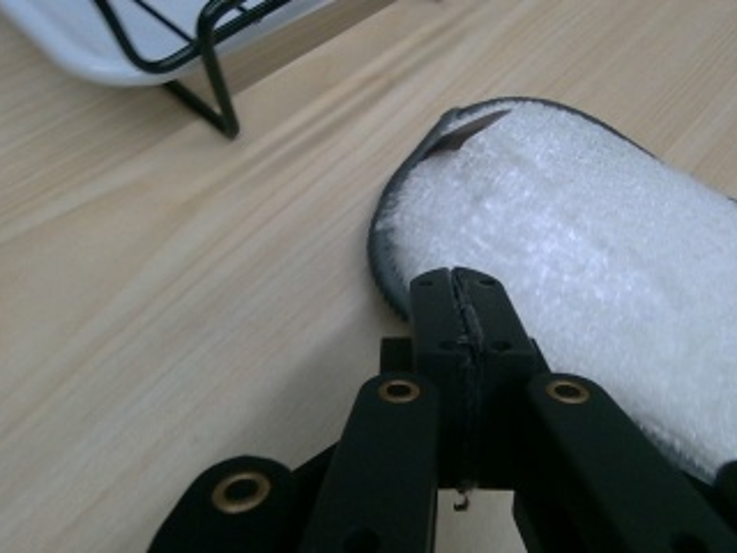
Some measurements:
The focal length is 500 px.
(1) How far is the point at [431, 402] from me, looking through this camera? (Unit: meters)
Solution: approx. 0.068 m
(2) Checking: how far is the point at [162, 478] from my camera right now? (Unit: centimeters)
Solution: approx. 11.6 cm
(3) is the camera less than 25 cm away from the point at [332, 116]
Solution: yes
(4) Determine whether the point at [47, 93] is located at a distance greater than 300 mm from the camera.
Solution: no
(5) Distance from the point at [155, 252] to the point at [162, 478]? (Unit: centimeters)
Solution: approx. 6.0 cm
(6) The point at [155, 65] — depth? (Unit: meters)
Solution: approx. 0.125 m
